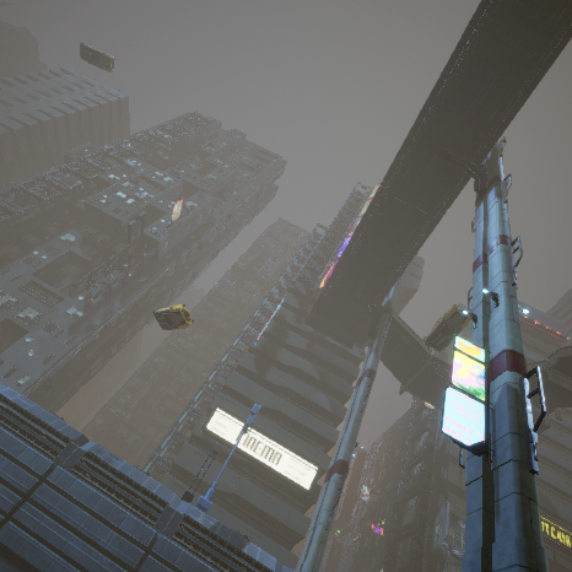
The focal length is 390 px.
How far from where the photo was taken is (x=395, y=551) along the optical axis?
3724cm

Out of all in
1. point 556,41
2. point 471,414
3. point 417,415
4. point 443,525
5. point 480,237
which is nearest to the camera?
point 471,414

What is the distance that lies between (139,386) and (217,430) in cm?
3577

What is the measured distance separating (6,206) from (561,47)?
54.8 m

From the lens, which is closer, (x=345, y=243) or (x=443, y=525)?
(x=443, y=525)

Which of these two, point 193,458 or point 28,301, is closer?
point 193,458

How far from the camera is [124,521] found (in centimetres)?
1700

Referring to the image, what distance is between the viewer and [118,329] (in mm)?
48131

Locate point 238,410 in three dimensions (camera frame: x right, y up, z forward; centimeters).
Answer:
(-457, -1176, 3610)

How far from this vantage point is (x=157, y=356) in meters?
69.0

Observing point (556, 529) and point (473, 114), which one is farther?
point (556, 529)

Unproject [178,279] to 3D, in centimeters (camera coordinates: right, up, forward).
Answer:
(-1646, 95, 5817)

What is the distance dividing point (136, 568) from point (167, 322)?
589 inches

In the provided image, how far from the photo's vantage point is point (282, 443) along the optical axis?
34680 millimetres

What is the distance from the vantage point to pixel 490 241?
21876 millimetres

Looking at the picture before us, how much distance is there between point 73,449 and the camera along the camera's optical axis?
18.7m

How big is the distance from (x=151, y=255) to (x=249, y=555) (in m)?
40.3

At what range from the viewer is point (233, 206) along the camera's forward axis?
6625 cm

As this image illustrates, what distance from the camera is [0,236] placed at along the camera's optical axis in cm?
4334

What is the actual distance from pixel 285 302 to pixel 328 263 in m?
9.02

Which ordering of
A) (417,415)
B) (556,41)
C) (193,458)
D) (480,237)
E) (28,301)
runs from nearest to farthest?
(480,237) → (556,41) → (193,458) → (28,301) → (417,415)

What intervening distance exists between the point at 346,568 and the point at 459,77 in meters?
51.8

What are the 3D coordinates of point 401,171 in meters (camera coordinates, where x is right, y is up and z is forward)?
(9.30, 9.33, 33.96)
